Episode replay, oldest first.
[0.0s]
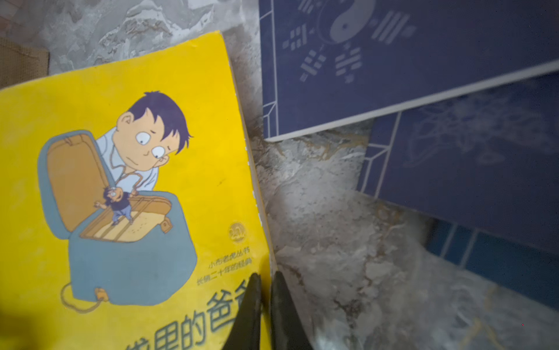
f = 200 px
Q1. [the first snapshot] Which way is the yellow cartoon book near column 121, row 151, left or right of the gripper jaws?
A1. left

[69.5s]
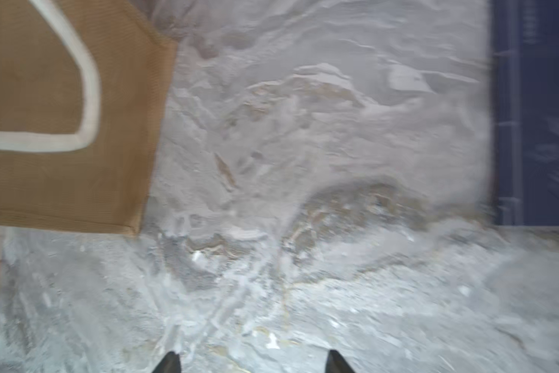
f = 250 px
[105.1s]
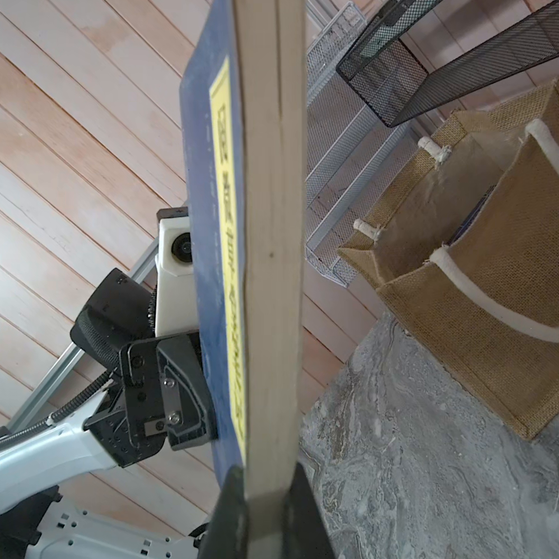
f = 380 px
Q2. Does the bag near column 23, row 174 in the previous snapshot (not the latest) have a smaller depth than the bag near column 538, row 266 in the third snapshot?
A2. yes

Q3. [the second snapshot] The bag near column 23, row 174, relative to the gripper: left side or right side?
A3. left

